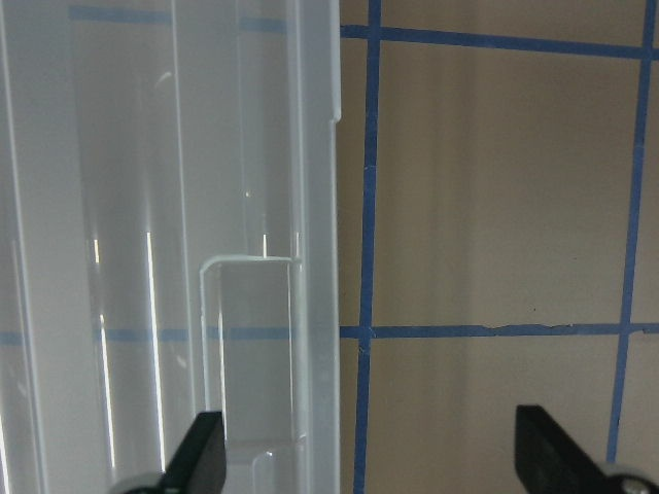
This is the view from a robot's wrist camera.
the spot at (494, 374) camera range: 0.42 meters
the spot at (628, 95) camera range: 0.40 meters
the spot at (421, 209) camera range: 0.39 meters
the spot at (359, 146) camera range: 0.38 meters
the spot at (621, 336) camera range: 0.43 meters
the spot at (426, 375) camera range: 0.41 meters
